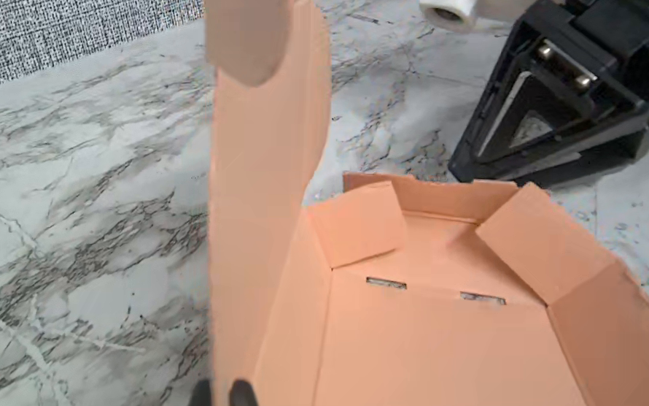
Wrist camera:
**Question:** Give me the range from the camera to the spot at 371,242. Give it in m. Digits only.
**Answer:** 0.271

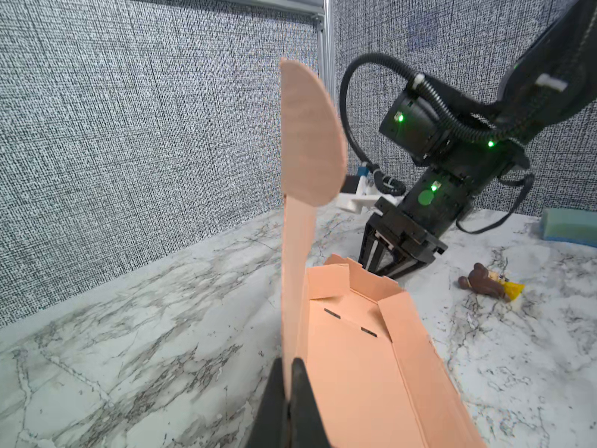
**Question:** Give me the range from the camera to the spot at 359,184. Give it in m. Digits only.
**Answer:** 0.327

